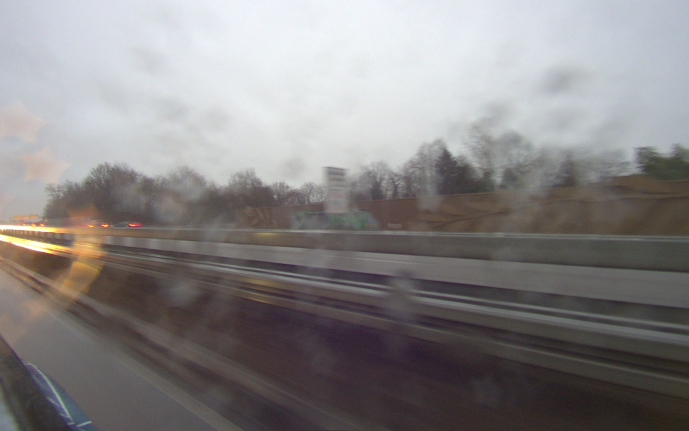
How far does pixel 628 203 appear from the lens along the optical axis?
63.3 ft

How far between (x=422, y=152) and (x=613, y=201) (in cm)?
5021

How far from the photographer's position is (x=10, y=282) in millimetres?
9193

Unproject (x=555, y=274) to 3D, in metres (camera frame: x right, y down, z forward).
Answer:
(1.48, 0.40, 2.46)

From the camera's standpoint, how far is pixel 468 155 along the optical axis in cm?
5825

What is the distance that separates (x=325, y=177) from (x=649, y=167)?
42582 mm

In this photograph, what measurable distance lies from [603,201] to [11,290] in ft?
83.3

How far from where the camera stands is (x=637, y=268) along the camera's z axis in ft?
7.10

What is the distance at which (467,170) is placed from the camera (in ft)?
202

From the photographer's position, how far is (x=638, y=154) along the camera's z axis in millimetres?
44996

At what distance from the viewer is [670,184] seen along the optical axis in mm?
17952

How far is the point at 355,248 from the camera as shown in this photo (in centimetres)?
348

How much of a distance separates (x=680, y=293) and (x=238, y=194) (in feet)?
243

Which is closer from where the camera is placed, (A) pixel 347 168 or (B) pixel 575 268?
(B) pixel 575 268

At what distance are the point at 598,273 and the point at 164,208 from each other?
80356 mm

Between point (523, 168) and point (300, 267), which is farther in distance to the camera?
point (523, 168)

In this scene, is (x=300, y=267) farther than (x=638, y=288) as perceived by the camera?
Yes

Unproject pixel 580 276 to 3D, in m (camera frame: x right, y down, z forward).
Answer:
(1.56, 0.39, 2.32)

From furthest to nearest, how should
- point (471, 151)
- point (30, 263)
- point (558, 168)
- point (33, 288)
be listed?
1. point (471, 151)
2. point (558, 168)
3. point (30, 263)
4. point (33, 288)

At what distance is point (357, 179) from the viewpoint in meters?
25.8

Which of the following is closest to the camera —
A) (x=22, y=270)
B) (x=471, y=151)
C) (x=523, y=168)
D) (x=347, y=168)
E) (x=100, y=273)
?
(x=100, y=273)

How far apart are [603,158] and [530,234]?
26.4 m

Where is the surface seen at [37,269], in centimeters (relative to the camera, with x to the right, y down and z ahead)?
(-918, 164, 1089)
